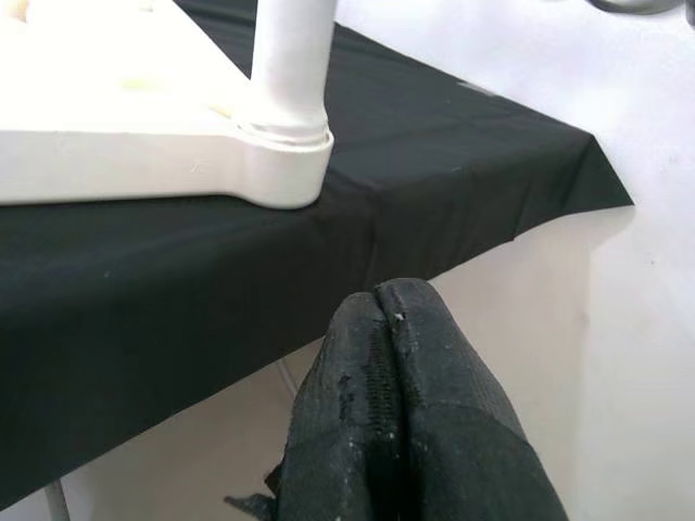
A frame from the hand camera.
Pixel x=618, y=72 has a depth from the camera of 54 cm.
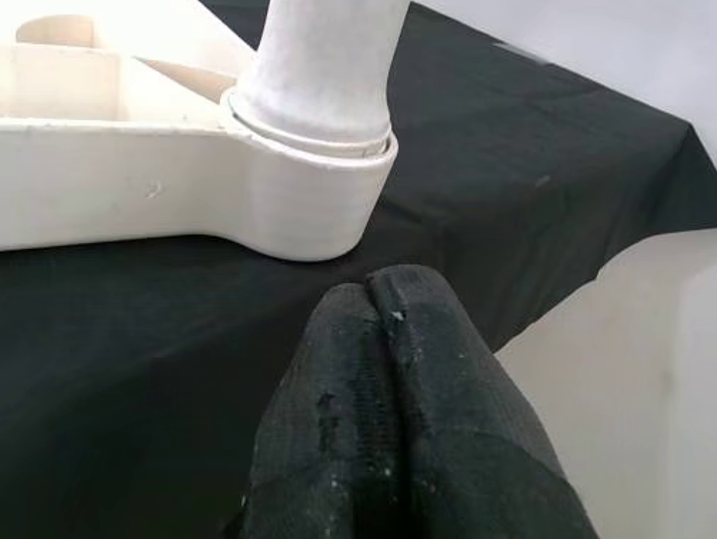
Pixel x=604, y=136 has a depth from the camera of 44 cm.
